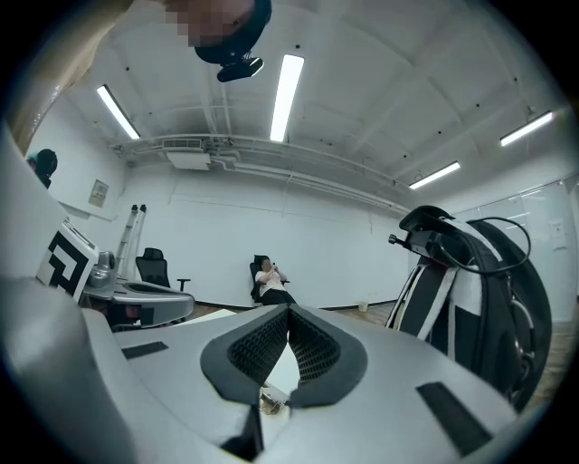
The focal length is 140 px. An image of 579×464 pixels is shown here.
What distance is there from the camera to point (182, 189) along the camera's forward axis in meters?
2.477

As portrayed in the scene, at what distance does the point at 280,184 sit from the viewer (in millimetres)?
3014

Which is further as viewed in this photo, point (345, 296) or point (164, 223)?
point (345, 296)

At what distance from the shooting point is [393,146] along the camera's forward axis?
240.9 centimetres

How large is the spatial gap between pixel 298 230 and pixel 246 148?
2043 millimetres

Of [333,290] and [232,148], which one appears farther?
[333,290]

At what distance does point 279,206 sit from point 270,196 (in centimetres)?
28.9

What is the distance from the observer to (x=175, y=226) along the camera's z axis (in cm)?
234.6

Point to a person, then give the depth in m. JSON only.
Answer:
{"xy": [270, 279], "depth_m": 2.289}

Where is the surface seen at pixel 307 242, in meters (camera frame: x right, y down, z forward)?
(0.384, 0.167, 2.962)

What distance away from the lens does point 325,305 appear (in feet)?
9.287

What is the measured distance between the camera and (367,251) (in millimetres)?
3298

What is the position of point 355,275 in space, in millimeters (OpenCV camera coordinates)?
(1645, 1019, 3106)

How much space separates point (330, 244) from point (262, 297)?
1897 millimetres

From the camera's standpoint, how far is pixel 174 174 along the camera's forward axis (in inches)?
96.97

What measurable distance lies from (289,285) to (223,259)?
4.682 feet

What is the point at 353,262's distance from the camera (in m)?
3.150
